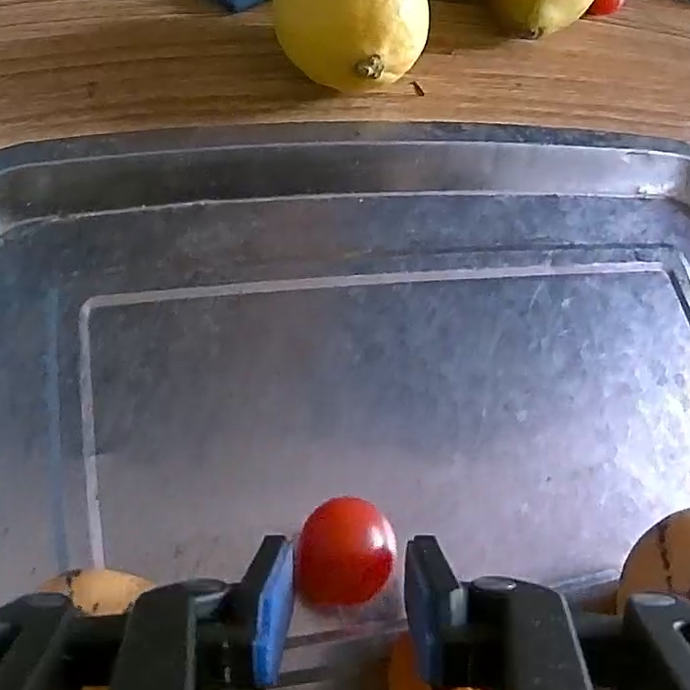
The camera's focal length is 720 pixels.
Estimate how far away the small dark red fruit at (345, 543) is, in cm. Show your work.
Real size ≈ 2.6 cm
Edge pixels: (345, 496), (345, 605)
Size in pixels = 605 − 496 = 109 px
Distance from the camera = focal length × real size ÷ size in pixels = 720 × 2.6 ÷ 109 = 17.2 cm
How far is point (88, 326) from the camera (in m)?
0.20
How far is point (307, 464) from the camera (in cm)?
19.0
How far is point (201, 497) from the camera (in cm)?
18.1
